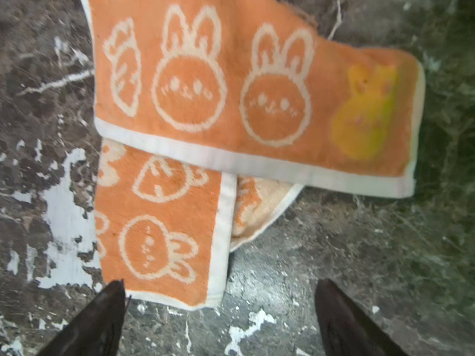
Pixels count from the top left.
The yellow bunny is positioned to the gripper's right.
Compared with the fingertips, the towel @ (x=228, y=94) sits off to the side by 0.8 centimetres to the right.
The distance from the camera to the towel @ (x=228, y=94) is 14.2 centimetres.
To line the gripper up with the towel @ (x=228, y=94) in its own frame, it must move 5.6 centimetres up.
